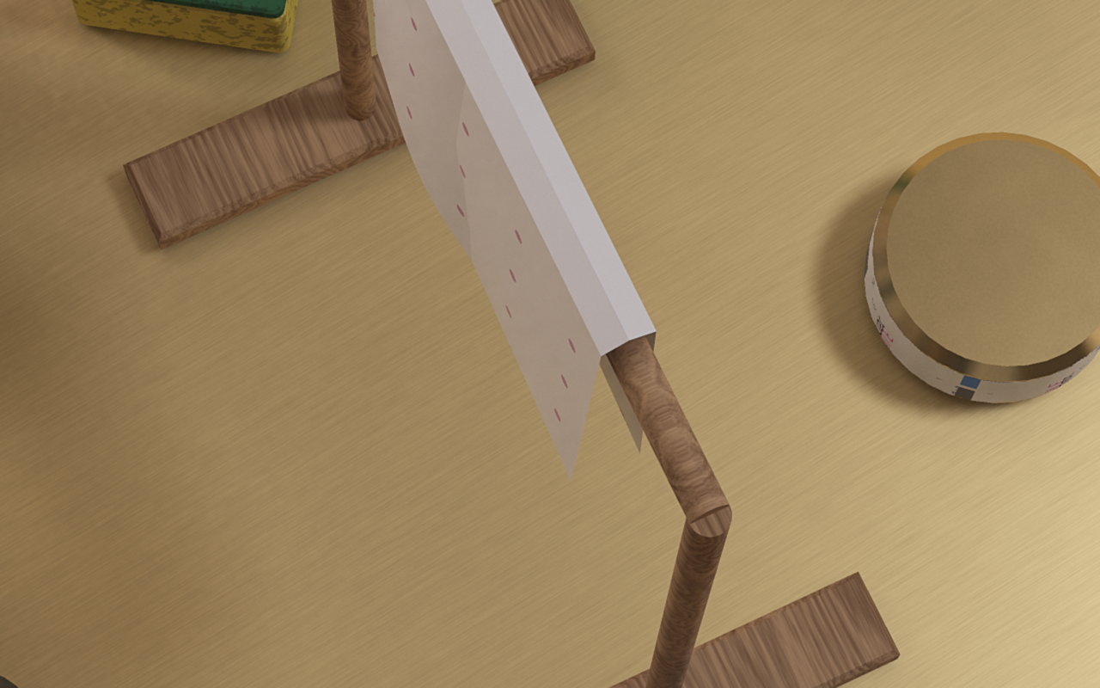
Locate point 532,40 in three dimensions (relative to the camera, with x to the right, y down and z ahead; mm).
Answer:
(-6, -102, 1144)

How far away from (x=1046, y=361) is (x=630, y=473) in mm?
140

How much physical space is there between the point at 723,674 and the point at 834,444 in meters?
0.09

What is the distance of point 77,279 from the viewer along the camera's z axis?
1.13 metres

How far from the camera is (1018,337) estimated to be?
3.590 ft

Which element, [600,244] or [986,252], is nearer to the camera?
[600,244]

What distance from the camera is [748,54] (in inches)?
45.55

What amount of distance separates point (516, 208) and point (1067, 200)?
1.053ft

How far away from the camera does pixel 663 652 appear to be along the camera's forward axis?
0.96 metres

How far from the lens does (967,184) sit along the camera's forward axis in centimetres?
110.8

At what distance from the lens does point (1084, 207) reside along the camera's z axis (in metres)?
1.11

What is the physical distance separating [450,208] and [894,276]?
8.58 inches

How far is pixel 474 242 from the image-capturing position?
3.031 feet

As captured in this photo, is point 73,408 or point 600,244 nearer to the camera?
point 600,244

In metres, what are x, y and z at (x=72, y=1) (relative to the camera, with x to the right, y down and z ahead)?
(-0.160, -0.114, 1.137)

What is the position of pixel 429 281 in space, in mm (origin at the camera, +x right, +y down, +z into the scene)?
(-40, -21, 1133)

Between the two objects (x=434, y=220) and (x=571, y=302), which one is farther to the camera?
(x=434, y=220)

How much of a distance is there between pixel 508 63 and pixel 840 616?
318 mm

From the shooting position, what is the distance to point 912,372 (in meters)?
1.12

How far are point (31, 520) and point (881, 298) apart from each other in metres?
0.29

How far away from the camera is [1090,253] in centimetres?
110.3
